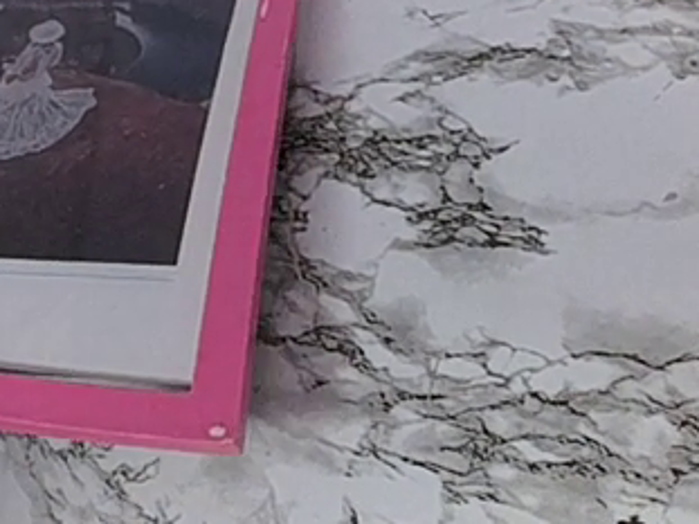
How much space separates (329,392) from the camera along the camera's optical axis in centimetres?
33.5

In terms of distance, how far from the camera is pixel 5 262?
339 millimetres

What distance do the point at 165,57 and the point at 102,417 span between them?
0.197 meters

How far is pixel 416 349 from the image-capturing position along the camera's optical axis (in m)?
0.325

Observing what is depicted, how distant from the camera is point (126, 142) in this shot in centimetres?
36.8

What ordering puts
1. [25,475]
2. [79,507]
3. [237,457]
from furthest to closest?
1. [25,475]
2. [79,507]
3. [237,457]

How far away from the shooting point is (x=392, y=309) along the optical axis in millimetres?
338

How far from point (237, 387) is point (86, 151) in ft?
0.496

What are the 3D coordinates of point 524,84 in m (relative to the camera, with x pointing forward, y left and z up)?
(0.353, -0.083, 0.083)

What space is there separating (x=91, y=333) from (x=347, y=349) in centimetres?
11.1

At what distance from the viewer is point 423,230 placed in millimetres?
347

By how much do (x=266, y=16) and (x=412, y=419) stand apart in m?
0.223

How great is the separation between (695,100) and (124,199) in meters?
0.262

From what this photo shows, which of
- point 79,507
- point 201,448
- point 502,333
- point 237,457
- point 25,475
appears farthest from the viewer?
point 25,475

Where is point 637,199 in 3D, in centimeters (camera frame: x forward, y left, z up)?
(30.6, -11.9, 2.5)

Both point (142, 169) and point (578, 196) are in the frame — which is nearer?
point (578, 196)

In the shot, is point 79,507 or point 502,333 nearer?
point 502,333

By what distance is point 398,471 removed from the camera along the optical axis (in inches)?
12.06

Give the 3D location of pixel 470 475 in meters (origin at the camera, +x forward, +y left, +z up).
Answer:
(0.292, -0.046, -0.083)

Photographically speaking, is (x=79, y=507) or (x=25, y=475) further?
(x=25, y=475)

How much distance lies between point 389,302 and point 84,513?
0.629 feet

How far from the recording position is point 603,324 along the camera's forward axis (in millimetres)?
292

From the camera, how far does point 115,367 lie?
308 millimetres
